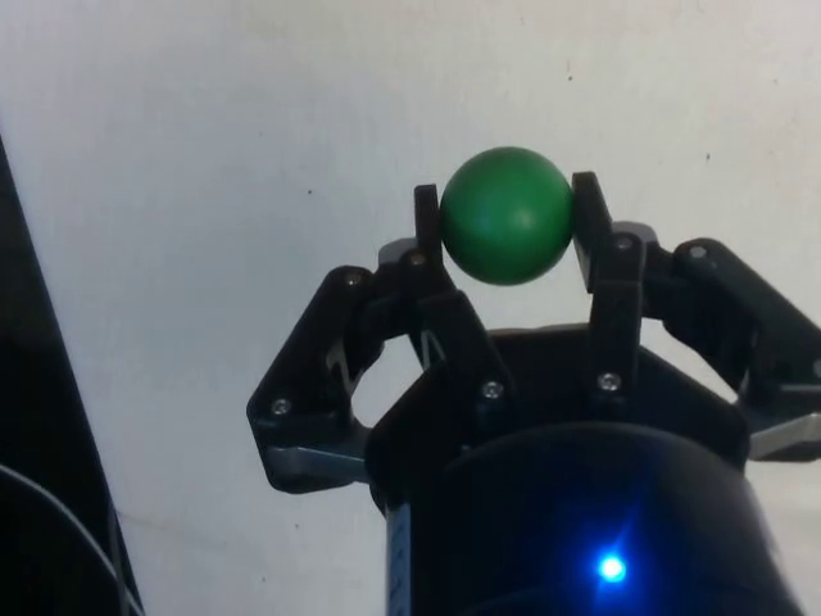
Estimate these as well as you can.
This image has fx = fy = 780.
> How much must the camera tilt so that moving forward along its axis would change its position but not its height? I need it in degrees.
54 degrees
